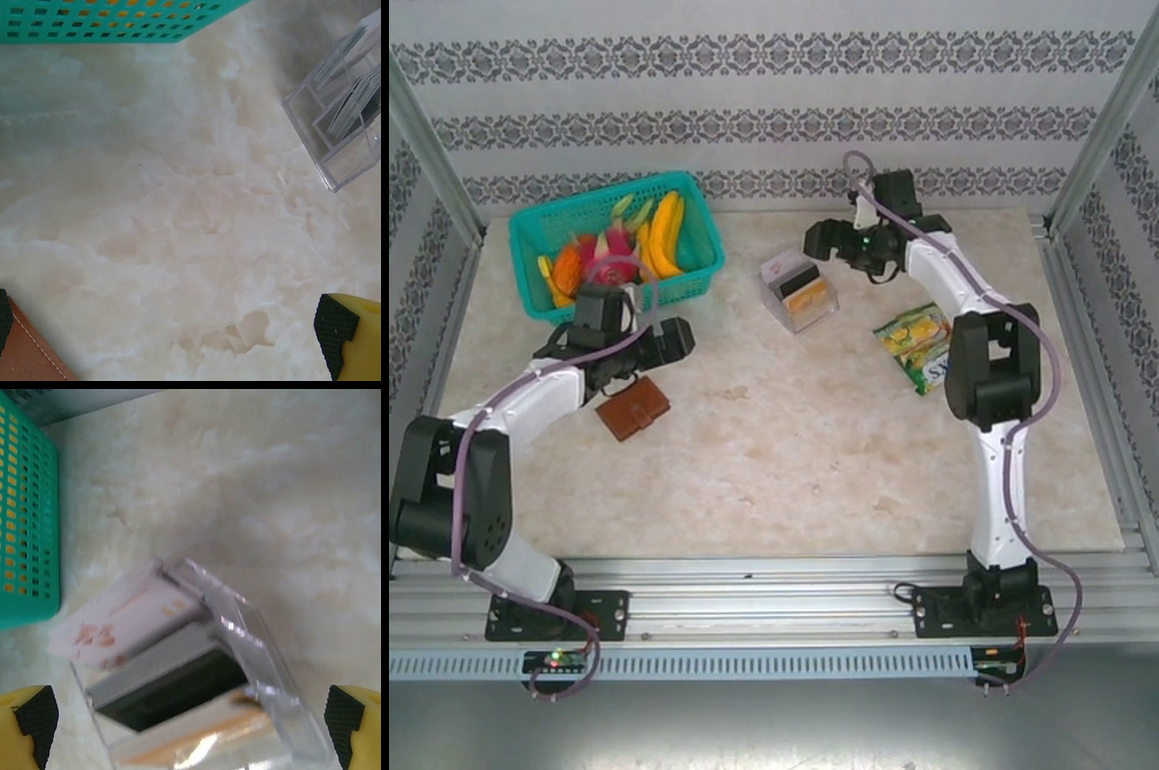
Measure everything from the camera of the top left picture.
[request] How far the fingers are from the brown card holder at pixel 23,357 in cm? Digits only.
[reply] 10.3
